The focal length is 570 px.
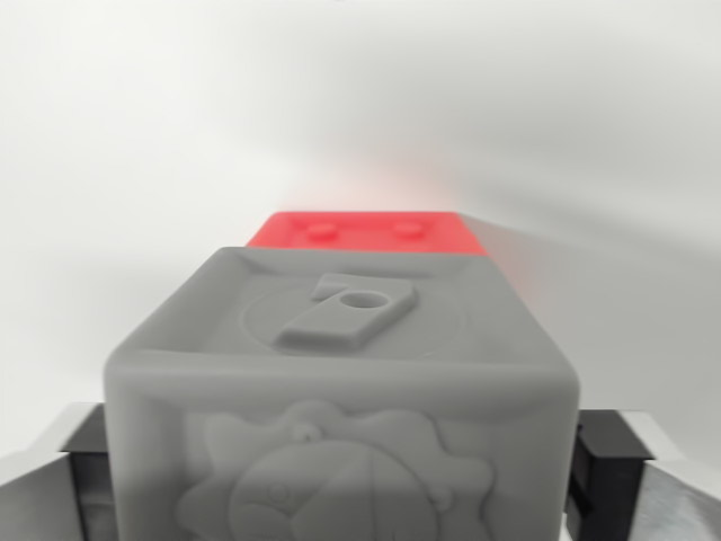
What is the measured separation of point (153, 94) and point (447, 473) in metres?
0.131

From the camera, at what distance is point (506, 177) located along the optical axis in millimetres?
161

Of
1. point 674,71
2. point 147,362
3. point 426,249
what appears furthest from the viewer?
point 674,71

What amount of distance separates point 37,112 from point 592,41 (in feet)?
0.491

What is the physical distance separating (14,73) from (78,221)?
4.2cm

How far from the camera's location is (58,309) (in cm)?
17.3

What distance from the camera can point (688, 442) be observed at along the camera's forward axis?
185 millimetres

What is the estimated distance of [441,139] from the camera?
15.8 cm

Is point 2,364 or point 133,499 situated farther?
point 2,364

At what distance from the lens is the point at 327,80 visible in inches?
6.05

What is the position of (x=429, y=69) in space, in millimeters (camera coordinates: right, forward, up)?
(16, 153, 54)

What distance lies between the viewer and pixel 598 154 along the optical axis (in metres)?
0.159

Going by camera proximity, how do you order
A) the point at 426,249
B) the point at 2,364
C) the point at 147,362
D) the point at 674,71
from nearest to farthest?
1. the point at 147,362
2. the point at 426,249
3. the point at 674,71
4. the point at 2,364

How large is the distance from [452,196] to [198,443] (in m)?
0.112

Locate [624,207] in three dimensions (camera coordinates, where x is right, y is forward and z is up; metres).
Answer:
(0.072, 0.163, 0.018)

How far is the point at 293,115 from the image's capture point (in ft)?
0.513

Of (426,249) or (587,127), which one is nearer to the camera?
(426,249)

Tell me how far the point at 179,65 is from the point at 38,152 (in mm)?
47

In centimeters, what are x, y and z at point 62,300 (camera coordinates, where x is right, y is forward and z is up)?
(-9.2, 17.2, -0.8)

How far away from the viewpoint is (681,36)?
15.0 cm

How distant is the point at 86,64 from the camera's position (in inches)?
6.02

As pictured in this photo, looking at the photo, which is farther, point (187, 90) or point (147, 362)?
point (187, 90)
